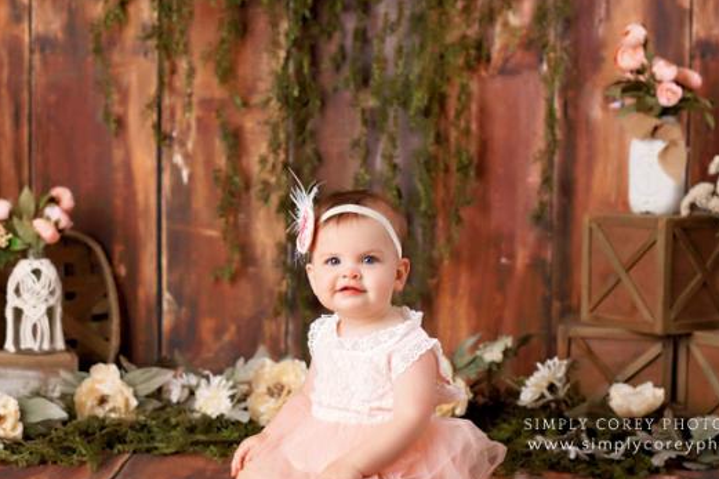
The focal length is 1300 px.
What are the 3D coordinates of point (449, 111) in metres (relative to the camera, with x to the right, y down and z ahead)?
(0.21, -0.30, 3.07)

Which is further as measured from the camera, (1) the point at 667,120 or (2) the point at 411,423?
(1) the point at 667,120

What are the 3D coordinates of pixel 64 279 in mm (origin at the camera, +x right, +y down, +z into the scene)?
(-697, 94, 3049)

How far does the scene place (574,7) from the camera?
10.0 feet

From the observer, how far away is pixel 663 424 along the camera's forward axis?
2.63 meters

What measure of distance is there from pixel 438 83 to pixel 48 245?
97cm

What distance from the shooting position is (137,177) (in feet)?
10.2

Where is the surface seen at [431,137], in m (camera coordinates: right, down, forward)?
(0.16, -0.23, 3.01)

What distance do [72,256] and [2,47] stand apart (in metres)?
0.53

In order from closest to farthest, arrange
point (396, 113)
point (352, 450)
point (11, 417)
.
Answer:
point (352, 450) → point (11, 417) → point (396, 113)

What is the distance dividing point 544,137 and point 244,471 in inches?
49.0

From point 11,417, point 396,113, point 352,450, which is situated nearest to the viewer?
point 352,450

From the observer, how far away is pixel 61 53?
10.1 ft

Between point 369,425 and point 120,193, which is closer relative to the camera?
point 369,425

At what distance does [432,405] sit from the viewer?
2104mm

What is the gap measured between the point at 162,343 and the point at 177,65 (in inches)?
26.3

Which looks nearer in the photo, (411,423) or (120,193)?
(411,423)

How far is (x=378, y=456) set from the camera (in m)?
2.03

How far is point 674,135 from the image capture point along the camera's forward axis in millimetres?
2802

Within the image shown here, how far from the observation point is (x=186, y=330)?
314cm

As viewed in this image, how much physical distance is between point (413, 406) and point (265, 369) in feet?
2.55

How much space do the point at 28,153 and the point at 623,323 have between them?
4.74ft

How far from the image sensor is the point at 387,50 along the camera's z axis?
3060mm
